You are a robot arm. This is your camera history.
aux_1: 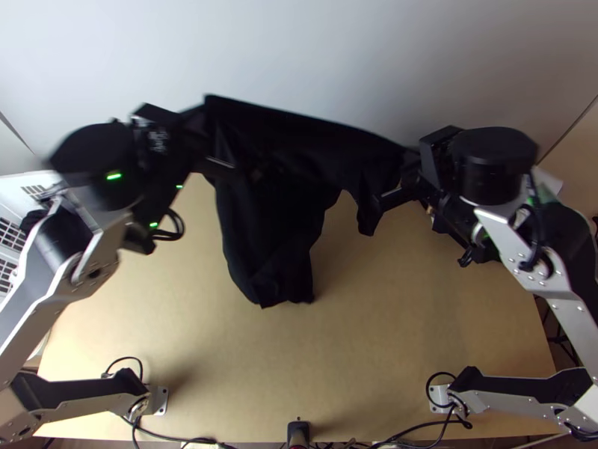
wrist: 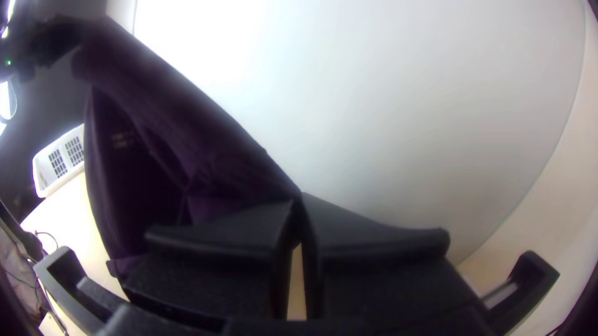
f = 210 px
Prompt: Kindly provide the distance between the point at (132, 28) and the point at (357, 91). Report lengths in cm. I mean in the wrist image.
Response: Around 107.3 cm.

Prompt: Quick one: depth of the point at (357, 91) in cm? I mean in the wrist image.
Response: Around 50.1 cm.

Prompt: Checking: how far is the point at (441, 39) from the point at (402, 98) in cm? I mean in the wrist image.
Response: Around 18.4 cm.

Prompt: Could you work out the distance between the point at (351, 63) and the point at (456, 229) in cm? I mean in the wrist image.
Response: Around 67.8 cm.

